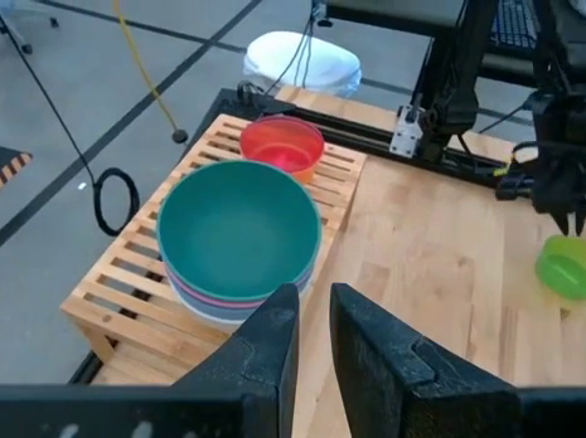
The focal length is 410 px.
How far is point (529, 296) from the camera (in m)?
0.685
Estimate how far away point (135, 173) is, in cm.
202.7
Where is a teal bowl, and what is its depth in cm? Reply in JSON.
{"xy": [237, 215], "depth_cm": 43.3}
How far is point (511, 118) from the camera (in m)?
2.335
